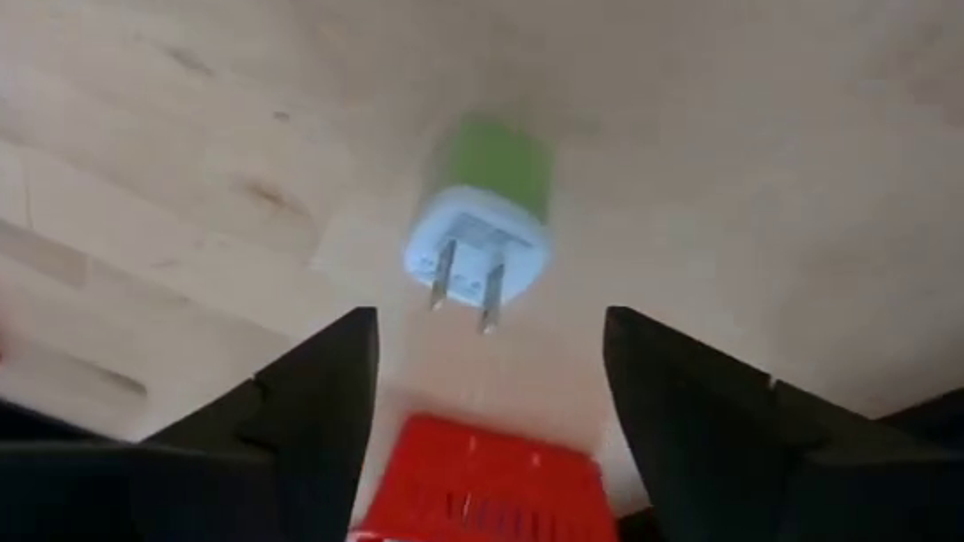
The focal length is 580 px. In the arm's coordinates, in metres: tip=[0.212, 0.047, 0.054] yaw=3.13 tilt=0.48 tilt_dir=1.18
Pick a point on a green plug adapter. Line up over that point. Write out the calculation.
Green plug adapter: pixel (482, 229)
Going straight down, the gripper lands at: (508, 221)
Error right in the image ≈ -0.005 m
Error up in the image ≈ -0.002 m
Image right, in the arm's axes = (cos(yaw), sin(yaw)) = (cos(3.13), sin(3.13)) = (-1.000, 0.012)
Image up, in the arm's axes = (-sin(yaw), cos(yaw)) = (-0.012, -1.000)
Move = error right · image right + error up · image up = -0.005 · (-1.000, 0.012) + (-0.002) · (-0.012, -1.000) = (0.005, 0.002) m
Target = tip + move = (0.212, 0.047) + (0.005, 0.002) = (0.217, 0.049) m
Distance to move = √(0.005² + 0.002²) = 0.005 m
Lined up before moving (within 0.02 m)? 0.005 < 0.02, so yes
